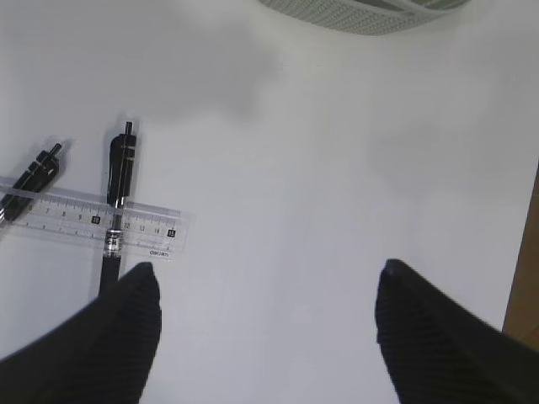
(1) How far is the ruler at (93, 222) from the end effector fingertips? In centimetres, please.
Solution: Around 19.9 centimeters.
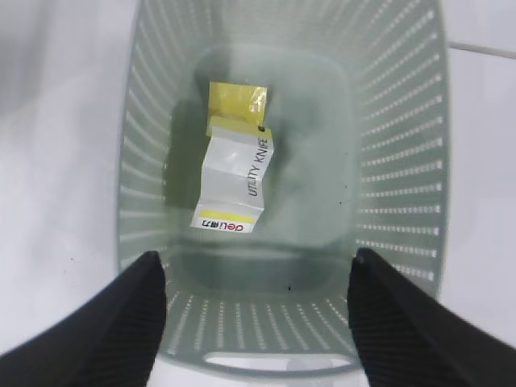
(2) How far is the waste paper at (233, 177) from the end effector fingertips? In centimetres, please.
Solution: Around 11.1 centimeters.
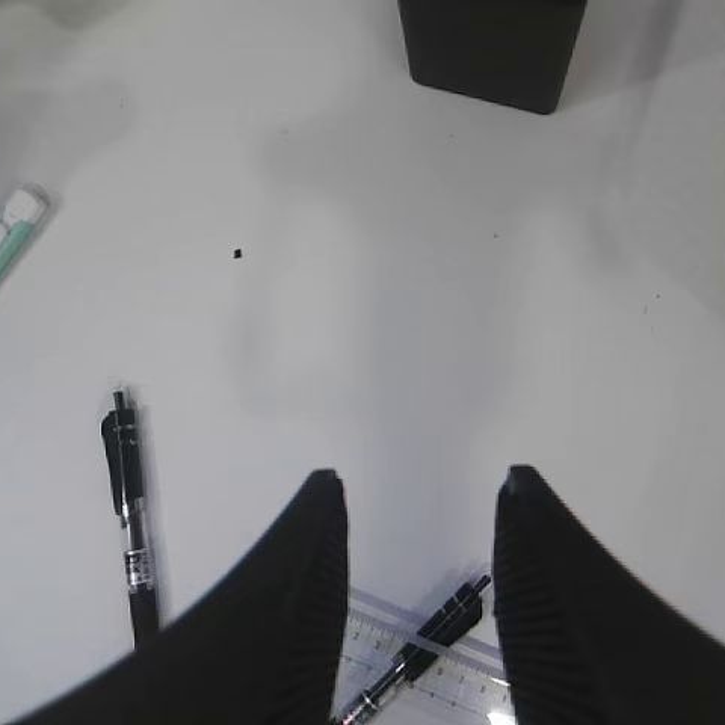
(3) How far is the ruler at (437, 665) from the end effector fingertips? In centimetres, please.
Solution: Around 25.2 centimeters.
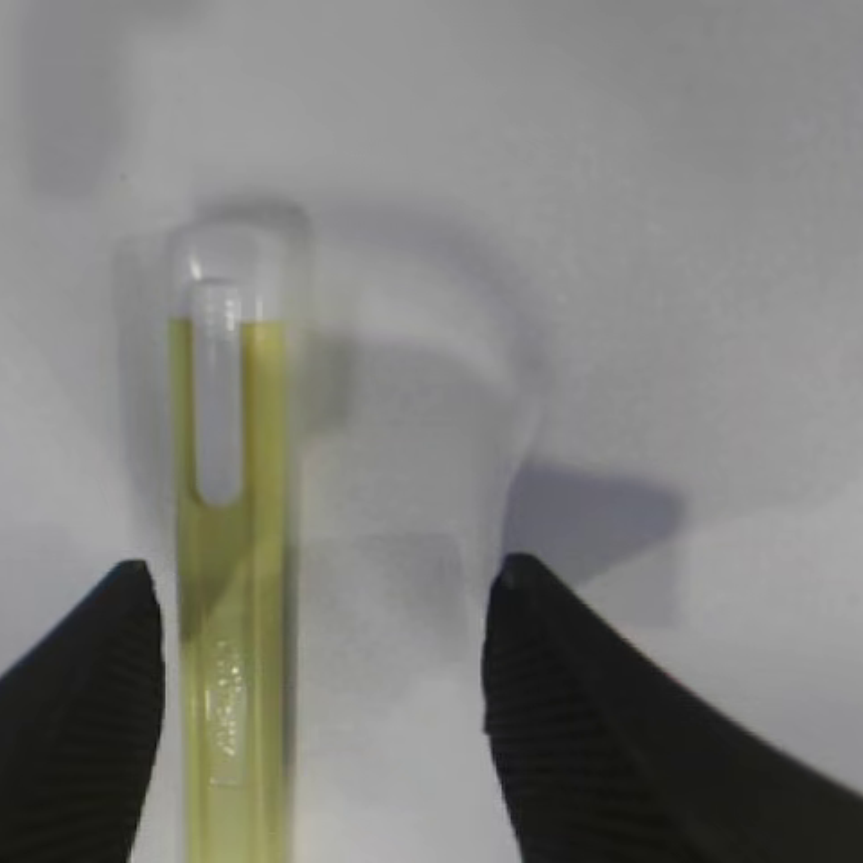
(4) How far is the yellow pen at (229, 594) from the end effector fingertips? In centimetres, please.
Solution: Around 1.7 centimeters.
